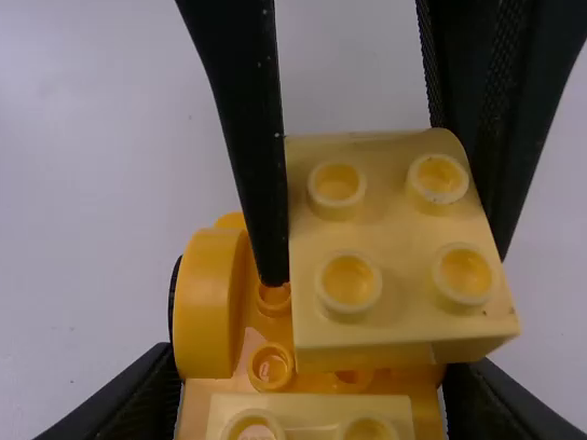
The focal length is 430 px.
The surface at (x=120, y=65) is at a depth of 0.174 m.
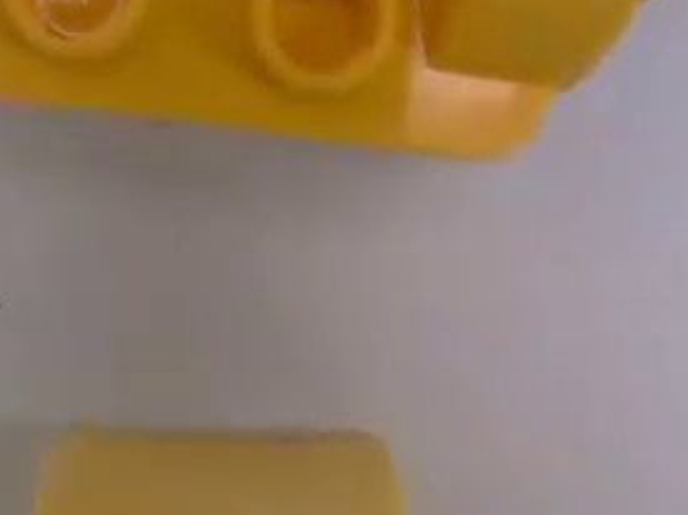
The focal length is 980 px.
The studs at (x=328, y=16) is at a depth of 0.069 m.
